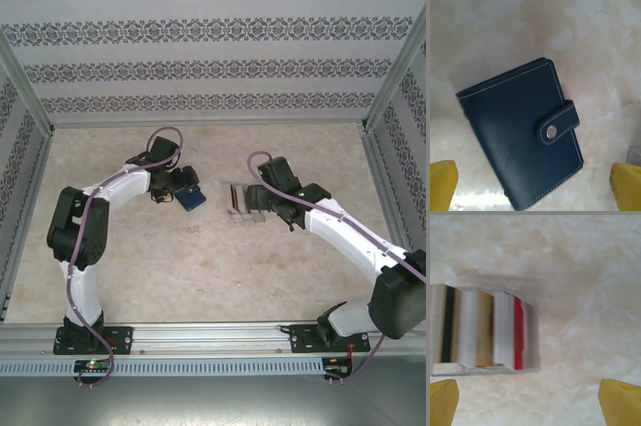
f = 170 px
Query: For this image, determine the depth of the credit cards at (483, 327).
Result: approx. 7.6 inches
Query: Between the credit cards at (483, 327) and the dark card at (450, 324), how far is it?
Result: approx. 1.4 inches
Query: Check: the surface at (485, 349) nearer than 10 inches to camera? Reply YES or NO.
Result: YES
